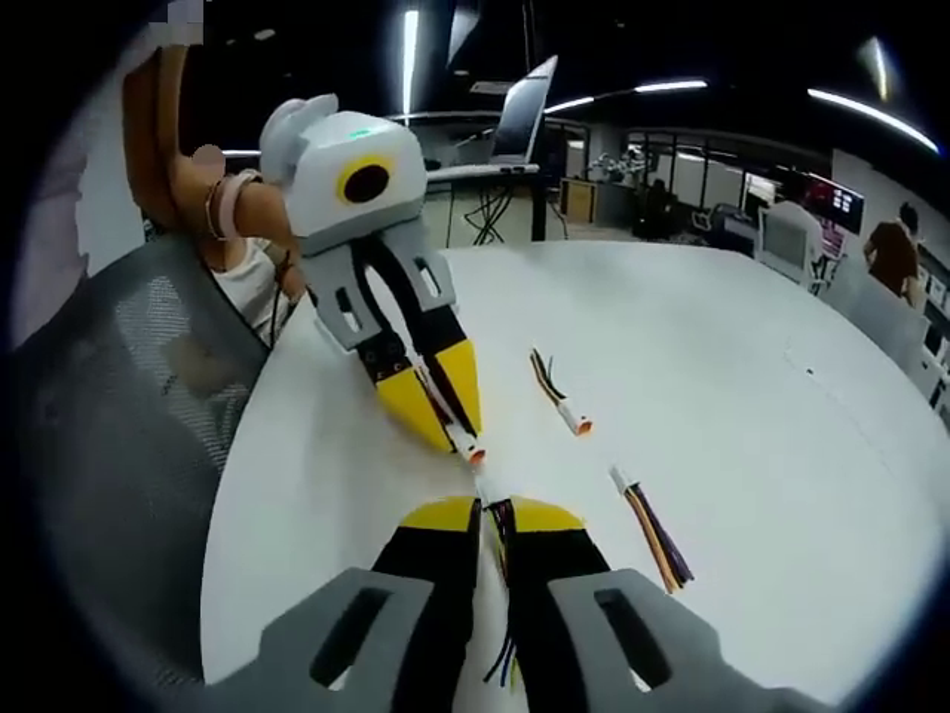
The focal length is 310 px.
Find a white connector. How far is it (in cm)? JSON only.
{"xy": [469, 452], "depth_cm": 15.1}
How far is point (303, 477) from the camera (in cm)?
16.1
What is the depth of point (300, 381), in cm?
23.9
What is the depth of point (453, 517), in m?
0.093
